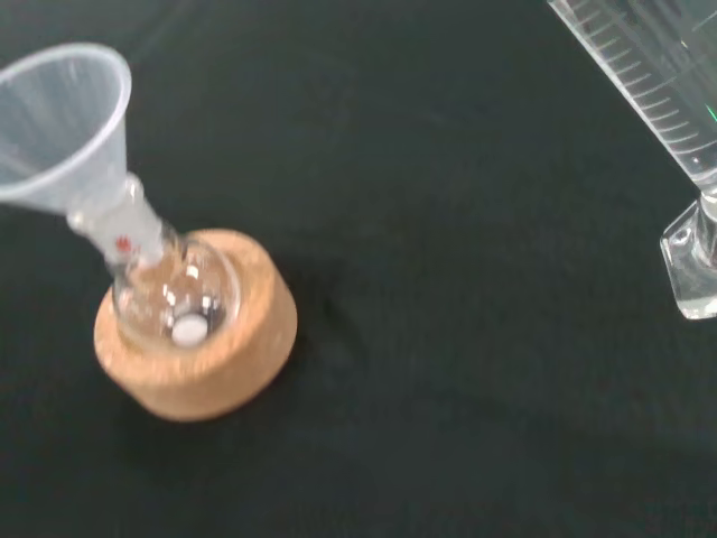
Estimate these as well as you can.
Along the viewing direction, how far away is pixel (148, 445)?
About 11.1 inches

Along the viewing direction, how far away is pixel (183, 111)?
About 16.8 inches

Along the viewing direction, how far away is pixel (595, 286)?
About 10.8 inches

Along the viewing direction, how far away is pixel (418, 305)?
About 11.4 inches

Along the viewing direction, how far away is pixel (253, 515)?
About 9.9 inches

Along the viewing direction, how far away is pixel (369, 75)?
About 15.8 inches

